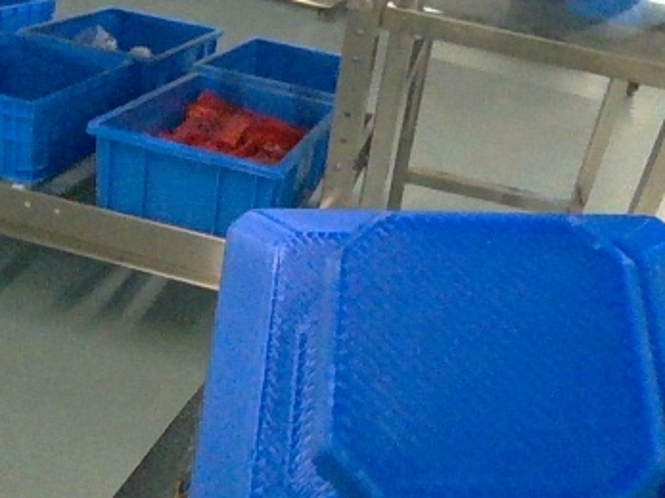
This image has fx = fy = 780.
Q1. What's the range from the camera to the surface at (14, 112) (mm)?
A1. 1386

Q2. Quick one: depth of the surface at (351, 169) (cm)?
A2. 135.2

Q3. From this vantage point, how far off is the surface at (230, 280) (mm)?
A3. 75

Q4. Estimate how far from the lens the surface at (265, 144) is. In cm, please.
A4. 162.0

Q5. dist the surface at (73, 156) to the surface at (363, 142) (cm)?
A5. 62.1

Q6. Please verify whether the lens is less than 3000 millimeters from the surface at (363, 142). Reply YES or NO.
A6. YES

